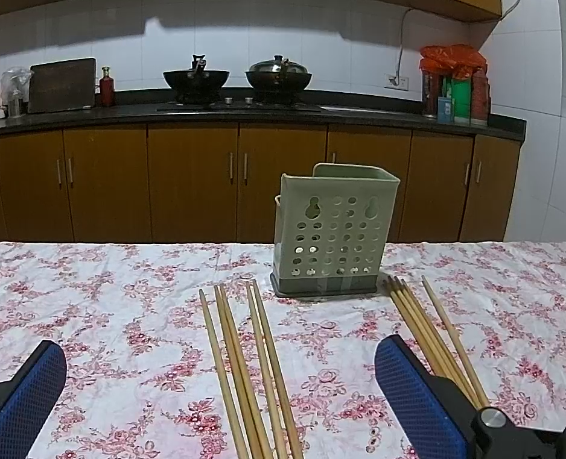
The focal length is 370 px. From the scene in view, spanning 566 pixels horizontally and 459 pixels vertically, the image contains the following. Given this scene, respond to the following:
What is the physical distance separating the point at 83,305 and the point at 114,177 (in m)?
1.253

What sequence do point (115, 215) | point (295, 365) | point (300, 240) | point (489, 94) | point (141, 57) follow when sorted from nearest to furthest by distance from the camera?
point (295, 365), point (300, 240), point (115, 215), point (141, 57), point (489, 94)

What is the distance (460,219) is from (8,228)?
231.5cm

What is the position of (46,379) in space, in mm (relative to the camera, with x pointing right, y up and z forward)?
(-68, -45, 87)

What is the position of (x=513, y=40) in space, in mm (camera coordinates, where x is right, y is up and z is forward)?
(1405, 1080, 1666)

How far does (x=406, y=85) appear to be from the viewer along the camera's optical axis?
212.8cm

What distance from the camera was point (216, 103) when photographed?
166.3 centimetres

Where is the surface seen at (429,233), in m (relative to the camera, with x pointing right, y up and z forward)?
(0.769, -0.018, 1.845)

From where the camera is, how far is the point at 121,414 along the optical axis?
0.242 metres

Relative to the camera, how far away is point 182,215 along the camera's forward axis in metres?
1.591

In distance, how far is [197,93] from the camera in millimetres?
1619

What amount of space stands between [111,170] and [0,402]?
5.159 feet

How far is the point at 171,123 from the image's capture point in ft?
4.738

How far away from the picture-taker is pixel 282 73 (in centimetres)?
161.7

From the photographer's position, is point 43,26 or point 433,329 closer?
point 433,329

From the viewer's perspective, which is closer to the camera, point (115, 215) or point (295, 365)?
point (295, 365)

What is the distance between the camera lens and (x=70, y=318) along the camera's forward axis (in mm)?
341

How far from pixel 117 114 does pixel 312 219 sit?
4.576 feet

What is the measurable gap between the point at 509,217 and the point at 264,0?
1868mm

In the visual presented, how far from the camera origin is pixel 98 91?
5.938ft

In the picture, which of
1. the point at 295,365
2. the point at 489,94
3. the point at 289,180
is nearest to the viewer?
the point at 295,365

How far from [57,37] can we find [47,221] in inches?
44.67

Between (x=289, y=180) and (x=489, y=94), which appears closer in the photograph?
(x=289, y=180)
